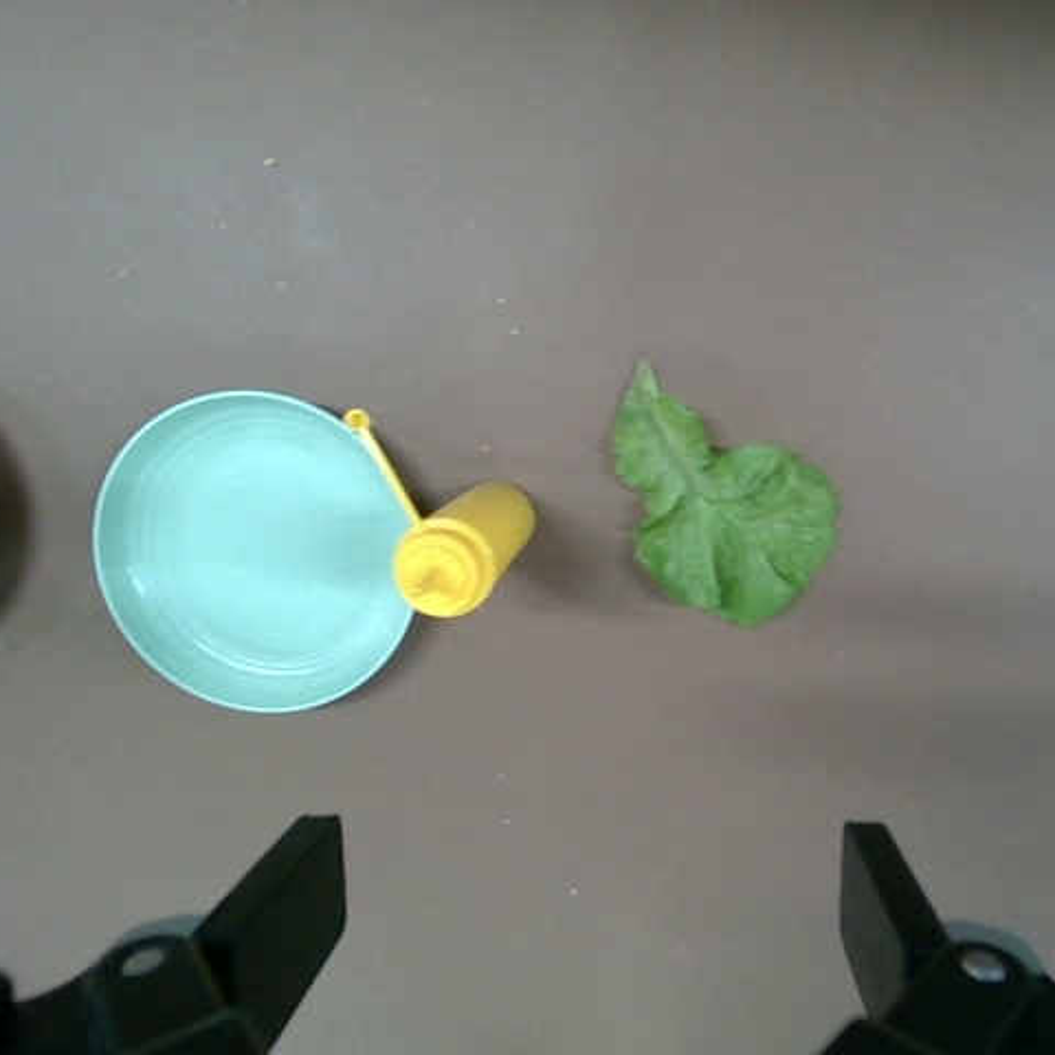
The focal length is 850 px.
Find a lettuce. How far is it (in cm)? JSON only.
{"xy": [730, 524], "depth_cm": 52.0}
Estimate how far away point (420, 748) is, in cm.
56.0
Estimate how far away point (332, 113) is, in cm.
49.2
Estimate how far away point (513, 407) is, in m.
0.521
